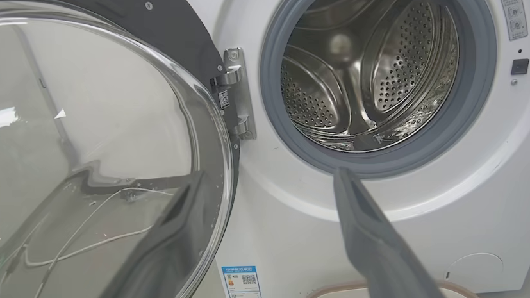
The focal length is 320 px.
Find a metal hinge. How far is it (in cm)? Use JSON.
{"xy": [229, 84], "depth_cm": 43.2}
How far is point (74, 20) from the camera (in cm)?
24.5
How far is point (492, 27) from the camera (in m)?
0.418
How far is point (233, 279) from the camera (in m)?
0.633
